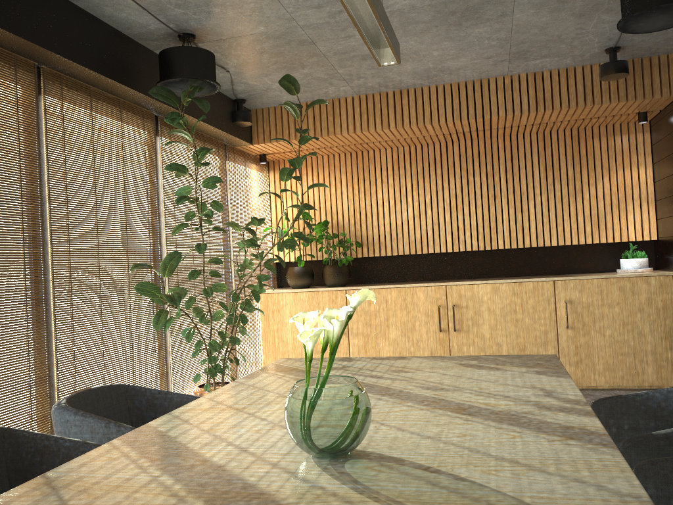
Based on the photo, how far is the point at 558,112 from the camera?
6438mm

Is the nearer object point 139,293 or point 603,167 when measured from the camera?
point 139,293

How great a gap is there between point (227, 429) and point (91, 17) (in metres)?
3.38

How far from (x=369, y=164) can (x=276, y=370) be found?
4.78 metres

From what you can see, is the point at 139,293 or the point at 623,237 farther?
the point at 623,237

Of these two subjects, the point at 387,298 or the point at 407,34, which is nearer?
the point at 407,34

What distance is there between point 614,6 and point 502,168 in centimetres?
288

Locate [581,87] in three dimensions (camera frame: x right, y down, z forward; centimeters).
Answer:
(257, -173, 610)

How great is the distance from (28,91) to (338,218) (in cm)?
475

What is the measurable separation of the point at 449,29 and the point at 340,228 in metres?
3.49

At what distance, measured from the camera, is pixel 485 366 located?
3.34m

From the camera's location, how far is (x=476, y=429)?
214 cm

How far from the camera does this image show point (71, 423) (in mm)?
2907

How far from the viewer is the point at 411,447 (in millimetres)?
1973

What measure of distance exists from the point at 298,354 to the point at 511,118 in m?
3.82

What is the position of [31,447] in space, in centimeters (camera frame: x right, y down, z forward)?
(-135, 86, 257)

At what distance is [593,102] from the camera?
616cm

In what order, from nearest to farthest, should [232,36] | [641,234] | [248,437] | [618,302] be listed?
[248,437]
[232,36]
[618,302]
[641,234]

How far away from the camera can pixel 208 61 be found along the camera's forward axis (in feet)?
15.3

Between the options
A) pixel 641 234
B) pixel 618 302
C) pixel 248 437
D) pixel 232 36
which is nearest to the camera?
pixel 248 437

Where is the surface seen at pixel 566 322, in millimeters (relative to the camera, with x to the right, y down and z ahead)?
(2581, 784, 6531)

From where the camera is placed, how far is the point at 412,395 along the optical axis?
2729 mm

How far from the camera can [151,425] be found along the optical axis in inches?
96.9
